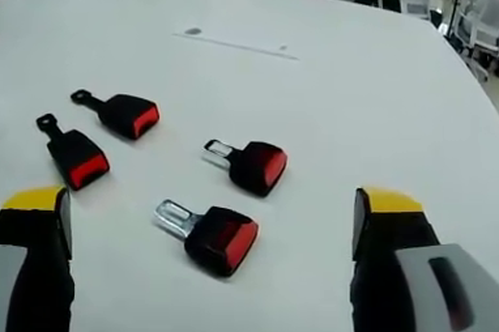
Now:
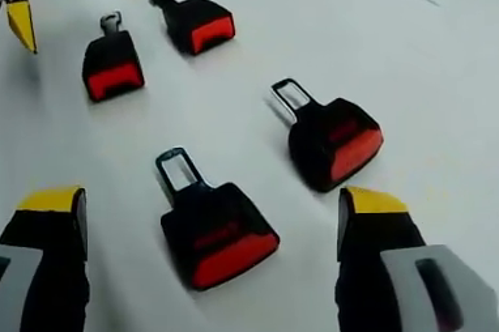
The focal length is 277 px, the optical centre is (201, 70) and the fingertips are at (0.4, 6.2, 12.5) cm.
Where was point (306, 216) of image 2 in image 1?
[261, 212]
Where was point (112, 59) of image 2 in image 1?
[82, 154]
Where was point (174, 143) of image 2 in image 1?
[161, 198]
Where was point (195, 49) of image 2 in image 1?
[136, 134]
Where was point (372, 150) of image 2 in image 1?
[282, 165]
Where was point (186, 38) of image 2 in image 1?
[128, 128]
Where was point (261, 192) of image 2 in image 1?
[232, 205]
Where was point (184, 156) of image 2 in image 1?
[172, 203]
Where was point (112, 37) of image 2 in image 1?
[67, 137]
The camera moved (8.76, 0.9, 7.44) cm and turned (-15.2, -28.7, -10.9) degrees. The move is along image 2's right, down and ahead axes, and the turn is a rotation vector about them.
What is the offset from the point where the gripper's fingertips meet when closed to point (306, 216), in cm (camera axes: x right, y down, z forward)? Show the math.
In image 1: (261, 212)
Lens distortion: too large to triangulate
Depth ≈ 13.6 cm
Right of the camera ≈ 6.1 cm
Down from the camera ≈ 8.4 cm
From the fingertips = (right, down, depth) − fingertips = (6.1, 8.4, 13.6) − (0.4, 6.2, 12.5) = (5.7, 2.2, 1.1) cm
Would closing now pinch that exact spot? no
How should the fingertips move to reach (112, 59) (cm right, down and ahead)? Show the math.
In image 1: (82, 154)
Lens distortion: too large to triangulate
Depth ≈ 22.7 cm
Right of the camera ≈ -7.5 cm
Down from the camera ≈ -1.0 cm
From the fingertips = (right, down, depth) − fingertips = (-7.5, -1.0, 22.7) − (0.4, 6.2, 12.5) = (-7.9, -7.2, 10.2) cm
Would closing now pinch that exact spot? no
